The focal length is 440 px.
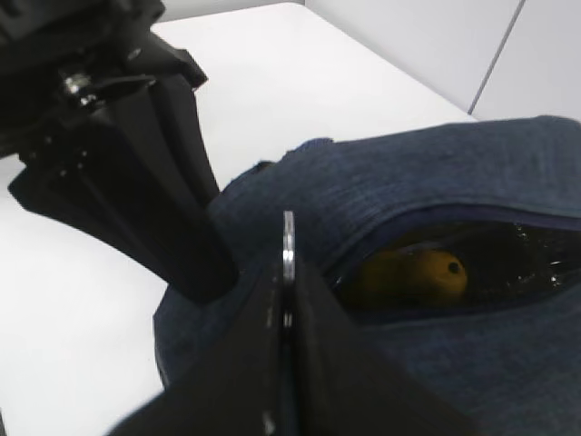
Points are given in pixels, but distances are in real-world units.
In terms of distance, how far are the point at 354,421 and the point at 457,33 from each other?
2.140 ft

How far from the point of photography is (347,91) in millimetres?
675

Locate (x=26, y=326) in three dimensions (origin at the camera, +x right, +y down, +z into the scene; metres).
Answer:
(-0.197, 0.093, 0.333)

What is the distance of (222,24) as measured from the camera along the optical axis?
0.820 meters

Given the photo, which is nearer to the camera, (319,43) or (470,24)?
(470,24)

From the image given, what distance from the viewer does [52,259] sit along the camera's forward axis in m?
0.381

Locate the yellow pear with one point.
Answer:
(413,273)

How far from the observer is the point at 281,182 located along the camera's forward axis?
0.131 m

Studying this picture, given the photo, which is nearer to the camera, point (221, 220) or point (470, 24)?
point (221, 220)

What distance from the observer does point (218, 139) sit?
55.6 cm

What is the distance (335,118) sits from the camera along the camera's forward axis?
0.617m

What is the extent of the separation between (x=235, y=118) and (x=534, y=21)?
37.9 cm

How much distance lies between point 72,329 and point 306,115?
1.301 feet

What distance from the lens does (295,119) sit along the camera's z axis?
23.88 inches

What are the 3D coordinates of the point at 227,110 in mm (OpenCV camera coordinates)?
(-89, -124, 608)

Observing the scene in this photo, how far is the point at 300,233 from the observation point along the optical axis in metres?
0.124

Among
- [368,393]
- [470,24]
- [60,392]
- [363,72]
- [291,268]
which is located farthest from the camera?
[363,72]
